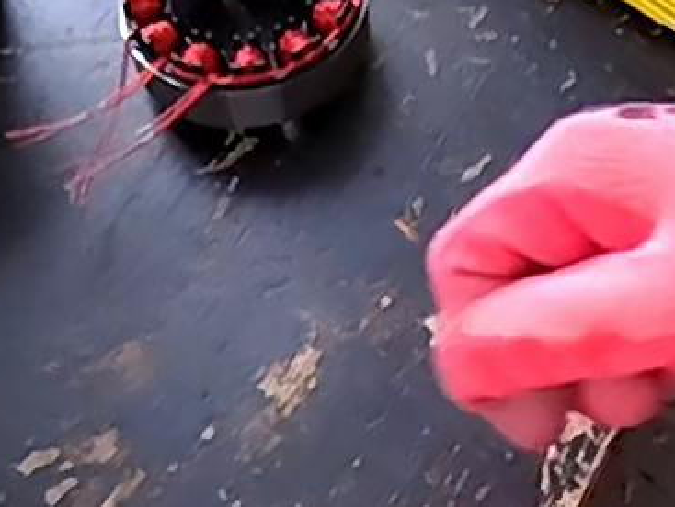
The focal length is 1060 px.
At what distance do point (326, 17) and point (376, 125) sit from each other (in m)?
0.044

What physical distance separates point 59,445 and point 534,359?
0.169 meters

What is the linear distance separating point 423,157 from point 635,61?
0.090 metres

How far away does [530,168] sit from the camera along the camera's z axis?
0.236 m

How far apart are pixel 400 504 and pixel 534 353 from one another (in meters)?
0.102

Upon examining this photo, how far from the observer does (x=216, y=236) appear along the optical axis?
0.366 metres

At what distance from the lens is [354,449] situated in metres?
0.321

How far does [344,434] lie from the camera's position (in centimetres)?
32.4

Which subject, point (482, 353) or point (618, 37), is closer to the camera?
point (482, 353)

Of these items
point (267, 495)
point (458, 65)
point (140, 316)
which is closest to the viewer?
point (267, 495)

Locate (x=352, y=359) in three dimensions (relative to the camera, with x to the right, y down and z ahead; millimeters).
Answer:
(5, 33, 336)

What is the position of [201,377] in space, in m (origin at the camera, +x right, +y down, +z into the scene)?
(-0.043, 0.039, 0.337)

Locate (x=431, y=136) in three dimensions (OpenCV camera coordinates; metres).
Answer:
(0.034, -0.042, 0.380)

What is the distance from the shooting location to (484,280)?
24.3 cm

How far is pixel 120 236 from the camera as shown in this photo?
369 mm

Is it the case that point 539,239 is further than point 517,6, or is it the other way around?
point 517,6

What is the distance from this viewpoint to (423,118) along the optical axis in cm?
38.4

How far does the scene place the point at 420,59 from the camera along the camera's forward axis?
1.300ft

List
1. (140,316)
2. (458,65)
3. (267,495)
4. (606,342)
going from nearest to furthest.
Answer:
1. (606,342)
2. (267,495)
3. (140,316)
4. (458,65)

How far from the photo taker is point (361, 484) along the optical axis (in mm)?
315

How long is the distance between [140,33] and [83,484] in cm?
15.2

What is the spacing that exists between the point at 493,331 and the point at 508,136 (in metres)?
0.161
